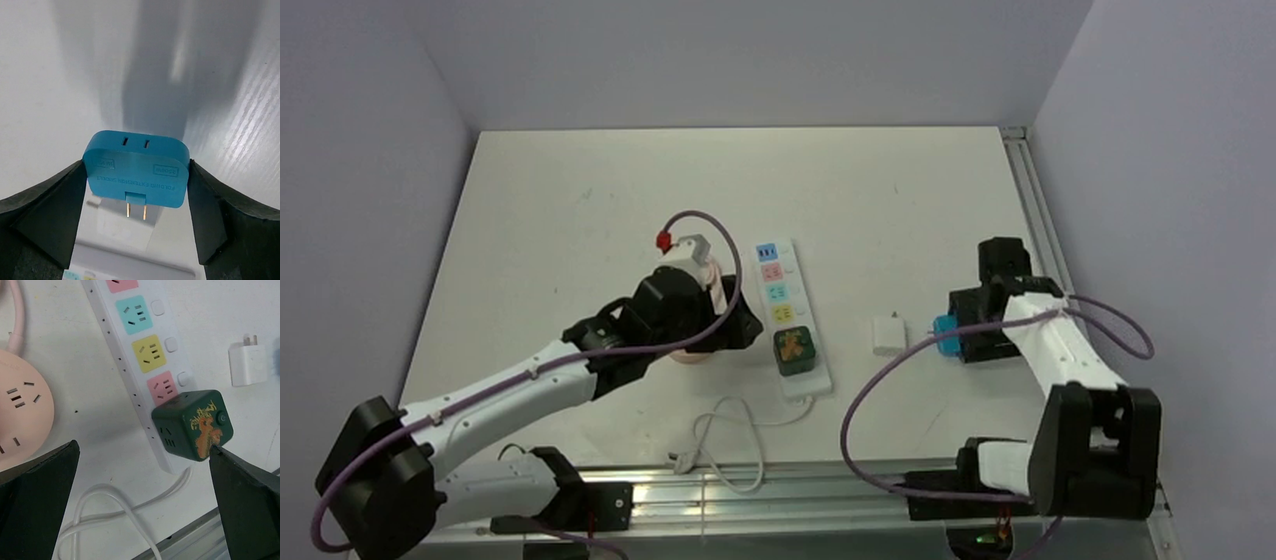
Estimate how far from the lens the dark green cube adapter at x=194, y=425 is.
Roughly 20.6 cm

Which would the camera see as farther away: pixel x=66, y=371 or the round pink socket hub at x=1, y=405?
Pixel x=66, y=371

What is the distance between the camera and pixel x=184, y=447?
Roughly 21.7 cm

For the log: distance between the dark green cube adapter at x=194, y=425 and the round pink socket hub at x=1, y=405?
Roughly 16.4 cm

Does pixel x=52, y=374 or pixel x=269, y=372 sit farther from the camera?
Pixel x=269, y=372

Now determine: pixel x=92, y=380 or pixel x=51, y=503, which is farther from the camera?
Pixel x=92, y=380

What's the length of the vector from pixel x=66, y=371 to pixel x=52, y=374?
Roughly 1.5 cm

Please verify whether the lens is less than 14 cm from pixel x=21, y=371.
No

